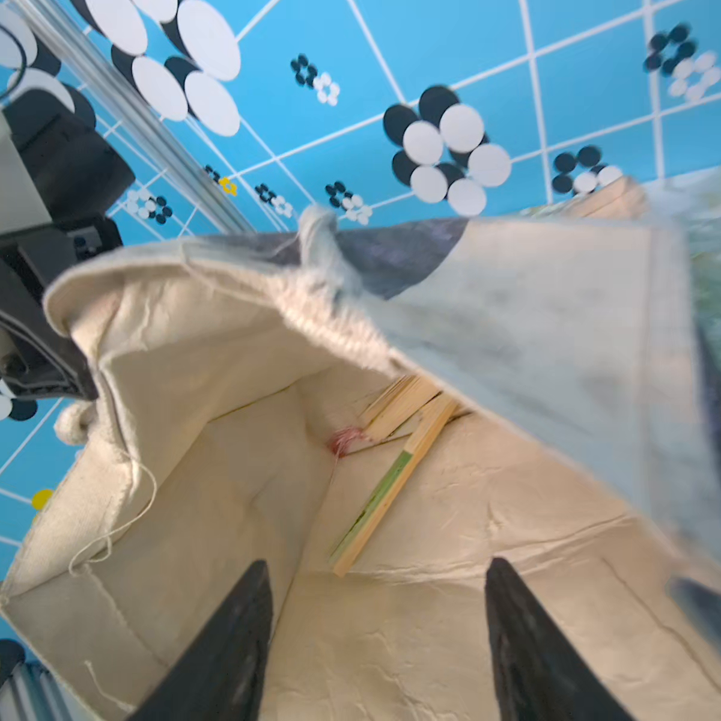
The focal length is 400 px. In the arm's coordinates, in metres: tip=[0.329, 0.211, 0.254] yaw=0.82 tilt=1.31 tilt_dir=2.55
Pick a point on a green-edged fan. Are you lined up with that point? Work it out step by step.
Green-edged fan: at (381, 499)
Where the gripper would land if lowered straight down: (574, 719)
Gap right in the picture ≈ -0.112 m
Gap up in the picture ≈ 0.148 m
Picture right, in the arm's axes = (cos(yaw), sin(yaw)) = (cos(0.82), sin(0.82)) = (0.682, 0.731)
Picture up, in the arm's axes = (-sin(yaw), cos(yaw)) = (-0.731, 0.682)
Move = gap right · picture right + gap up · picture up = -0.112 · (0.682, 0.731) + 0.148 · (-0.731, 0.682) = (-0.185, 0.019) m
New position = tip + move = (0.329, 0.211) + (-0.185, 0.019) = (0.144, 0.230) m
Length of the move = √((-0.185)² + 0.019²) = 0.186 m
Lined up (within 0.02 m)? 0.186 ≥ 0.02, so no
